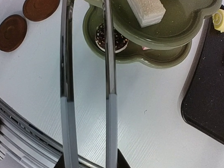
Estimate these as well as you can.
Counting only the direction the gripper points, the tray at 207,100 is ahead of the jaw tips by 6 inches.
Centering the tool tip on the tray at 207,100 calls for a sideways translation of 11 inches to the right.
